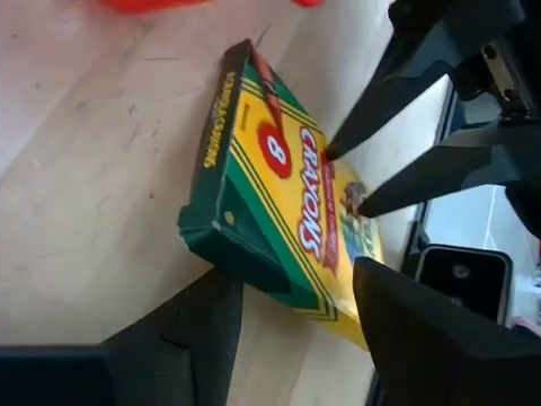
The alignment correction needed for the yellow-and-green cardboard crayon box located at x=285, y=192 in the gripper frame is 4 mm left and 22 mm up.
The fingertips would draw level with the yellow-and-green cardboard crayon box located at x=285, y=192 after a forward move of 7 mm.
